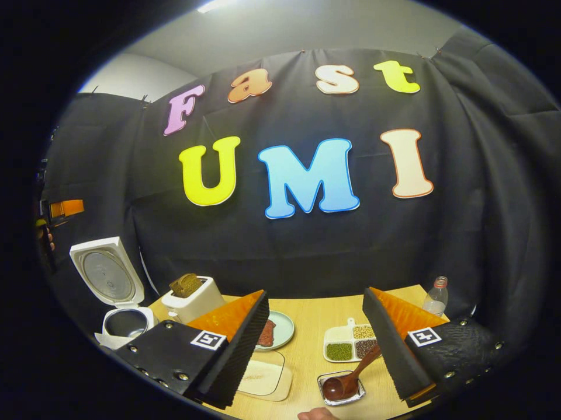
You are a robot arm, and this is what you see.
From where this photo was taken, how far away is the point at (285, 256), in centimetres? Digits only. 69.4
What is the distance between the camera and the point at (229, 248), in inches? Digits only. 29.3
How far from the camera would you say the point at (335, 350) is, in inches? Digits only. 12.9
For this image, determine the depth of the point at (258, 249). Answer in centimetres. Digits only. 71.7
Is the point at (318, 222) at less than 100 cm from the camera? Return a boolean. True
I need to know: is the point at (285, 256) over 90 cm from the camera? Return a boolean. False
